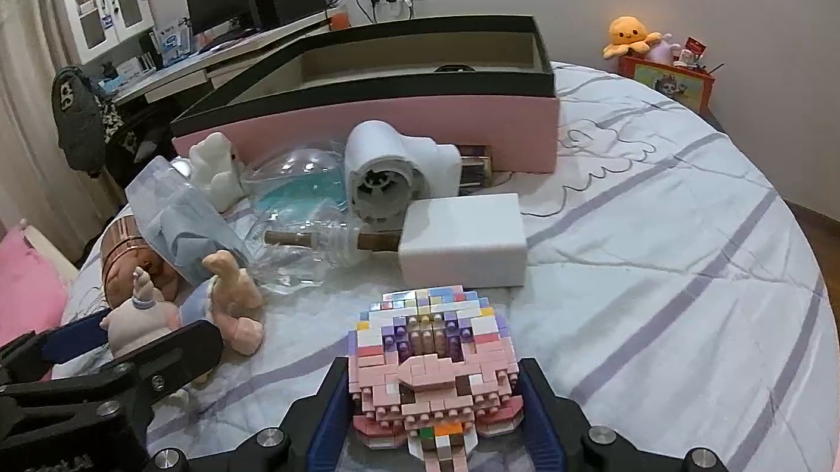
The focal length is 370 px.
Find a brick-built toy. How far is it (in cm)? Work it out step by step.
Location: (431, 357)
Opposite edges: (350, 395), (517, 374)
Size in pixels = √((517 − 350)² + (395 − 374)²) = 168 px
Real size ≈ 4.8 cm
Depth = focal length × real size / size in pixels = 370 × 4.8 / 168 = 10.6 cm
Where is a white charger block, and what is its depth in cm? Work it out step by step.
Location: (471, 239)
Opposite edges: (398, 246), (525, 238)
Size in pixels = √((525 − 398)² + (246 − 238)²) = 127 px
Real size ≈ 4.8 cm
Depth = focal length × real size / size in pixels = 370 × 4.8 / 127 = 14.0 cm
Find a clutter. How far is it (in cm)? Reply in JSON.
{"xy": [626, 32], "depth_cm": 85.3}
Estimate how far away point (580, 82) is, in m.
0.295
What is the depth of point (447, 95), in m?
0.176
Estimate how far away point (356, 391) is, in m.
0.100
